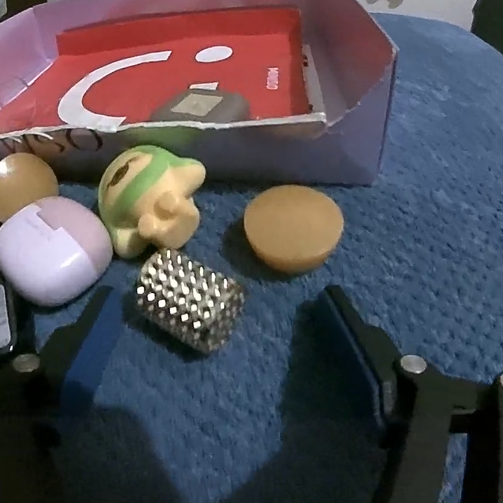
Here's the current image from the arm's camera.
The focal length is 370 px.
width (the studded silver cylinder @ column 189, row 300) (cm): 2.4
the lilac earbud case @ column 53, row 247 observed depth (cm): 12.5
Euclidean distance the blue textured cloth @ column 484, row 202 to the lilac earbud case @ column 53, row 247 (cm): 19.7
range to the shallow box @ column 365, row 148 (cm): 15.0
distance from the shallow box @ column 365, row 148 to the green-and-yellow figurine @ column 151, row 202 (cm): 9.4
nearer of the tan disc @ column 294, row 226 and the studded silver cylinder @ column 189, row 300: studded silver cylinder
